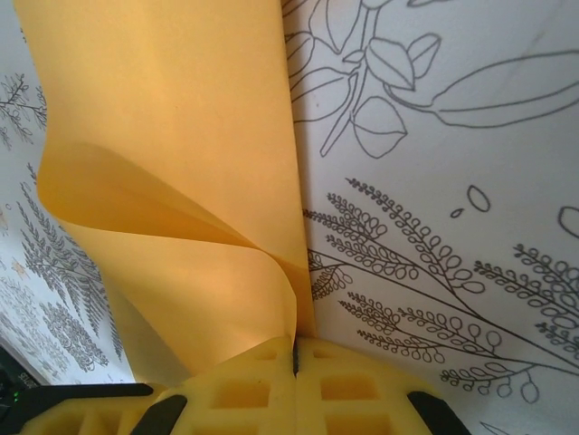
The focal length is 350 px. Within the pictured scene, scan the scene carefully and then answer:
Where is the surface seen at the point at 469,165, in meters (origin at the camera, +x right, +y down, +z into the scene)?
(0.026, -0.008, 0.052)

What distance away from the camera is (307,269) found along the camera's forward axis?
0.078 m

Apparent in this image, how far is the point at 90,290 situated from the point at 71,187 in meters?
0.064

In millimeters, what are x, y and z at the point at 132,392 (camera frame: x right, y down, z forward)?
(-53, 58, 116)

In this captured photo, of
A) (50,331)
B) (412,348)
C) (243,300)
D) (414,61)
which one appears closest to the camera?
(414,61)

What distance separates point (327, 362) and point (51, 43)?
0.361ft

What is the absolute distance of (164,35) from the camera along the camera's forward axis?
0.240 feet

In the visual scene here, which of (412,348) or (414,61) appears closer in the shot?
(414,61)

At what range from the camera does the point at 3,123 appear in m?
0.139

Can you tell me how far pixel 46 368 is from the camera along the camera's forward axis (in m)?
0.292

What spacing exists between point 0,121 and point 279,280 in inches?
5.39

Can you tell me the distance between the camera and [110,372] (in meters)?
0.195

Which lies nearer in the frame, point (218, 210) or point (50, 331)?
point (218, 210)

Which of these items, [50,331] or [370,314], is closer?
[370,314]

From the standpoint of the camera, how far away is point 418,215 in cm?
6.0

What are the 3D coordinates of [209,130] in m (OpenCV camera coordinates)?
(-0.018, -0.019, 0.077)

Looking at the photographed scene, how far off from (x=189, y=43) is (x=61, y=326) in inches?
8.40

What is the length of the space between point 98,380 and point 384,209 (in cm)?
23.0

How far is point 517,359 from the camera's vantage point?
61 mm

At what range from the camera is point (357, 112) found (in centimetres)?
5.9

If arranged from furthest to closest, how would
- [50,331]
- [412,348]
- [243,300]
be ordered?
[50,331] → [243,300] → [412,348]

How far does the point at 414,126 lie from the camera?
0.179 feet

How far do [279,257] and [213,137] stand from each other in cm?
3.1
